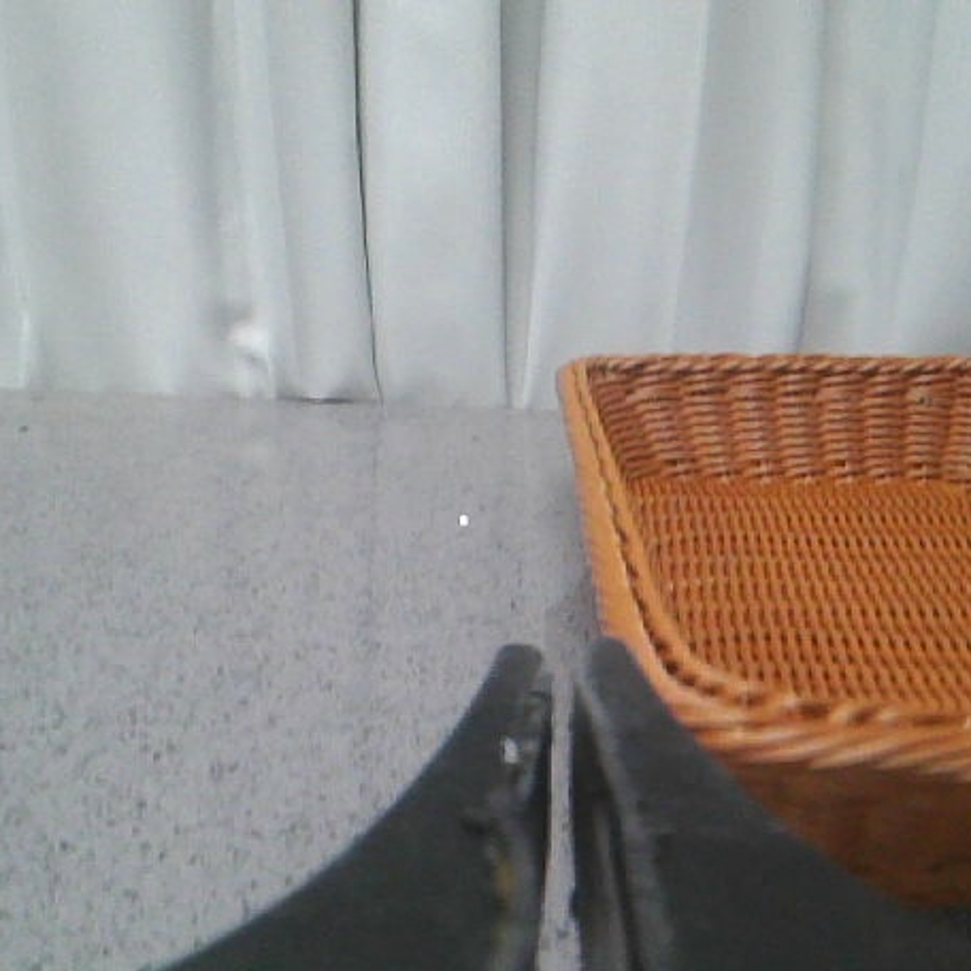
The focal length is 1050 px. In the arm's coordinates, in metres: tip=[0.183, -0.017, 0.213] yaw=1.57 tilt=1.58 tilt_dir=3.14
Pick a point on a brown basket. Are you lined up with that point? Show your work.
Brown basket: pixel (929, 590)
Where the gripper would land if it went straight down: below the picture
Error right in the picture ~ 0.152 m
Error up in the picture ~ 0.259 m
Picture right, in the arm's axes = (cos(yaw), sin(yaw)) = (cos(1.57), sin(1.57)) = (0.001, 1.000)
Picture up, in the arm's axes = (-sin(yaw), cos(yaw)) = (-1.000, 0.001)
Move = error right * picture right + error up * picture up = 0.152 * (0.001, 1.000) + 0.259 * (-1.000, 0.001) = (-0.259, 0.152) m
Goal = tip + move = (0.183, -0.017) + (-0.259, 0.152) = (-0.076, 0.135) m
Distance to move = sqrt((-0.259)**2 + 0.152**2) = 0.300 m
Lined up (within 0.02 m)? 0.300 >= 0.02, so no
